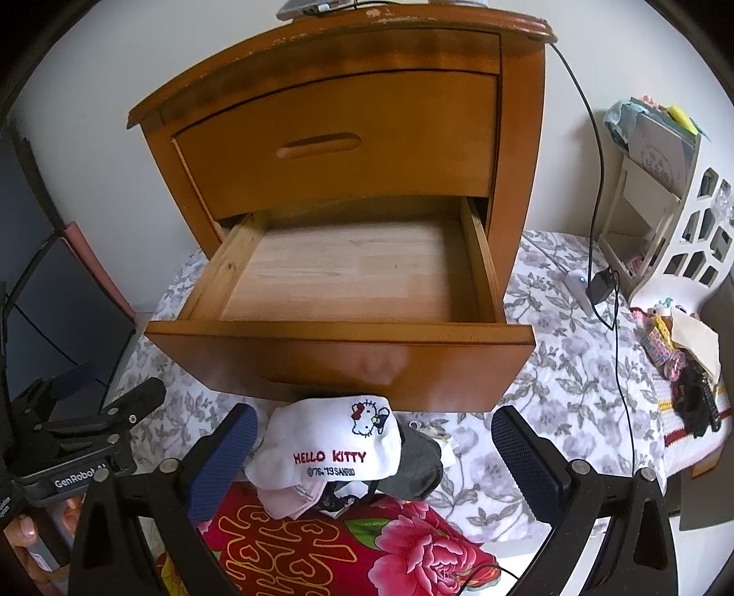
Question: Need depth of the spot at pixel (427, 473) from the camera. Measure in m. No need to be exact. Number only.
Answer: 0.26

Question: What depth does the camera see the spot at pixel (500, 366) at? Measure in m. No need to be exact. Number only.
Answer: 0.20

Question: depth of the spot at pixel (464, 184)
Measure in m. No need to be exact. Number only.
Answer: 0.27

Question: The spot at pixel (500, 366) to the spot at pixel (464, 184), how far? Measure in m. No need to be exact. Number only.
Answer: 0.20

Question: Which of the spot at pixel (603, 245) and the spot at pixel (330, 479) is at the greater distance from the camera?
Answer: spot at pixel (603, 245)

